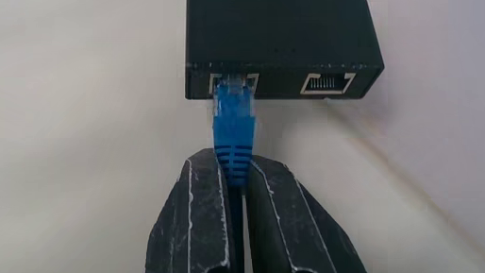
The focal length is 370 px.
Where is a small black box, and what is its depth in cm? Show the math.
Position in the image: (280, 21)
Edge pixels: (187, 26), (373, 26)
Size in pixels = 373 − 187 = 186 px
Physical size ≈ 5.3 cm
Distance from the camera = focal length × physical size / size in pixels = 370 × 5.3 / 186 = 10.5 cm
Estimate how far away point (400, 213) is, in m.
0.122
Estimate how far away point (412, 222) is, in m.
0.121
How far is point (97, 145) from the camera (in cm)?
12.7
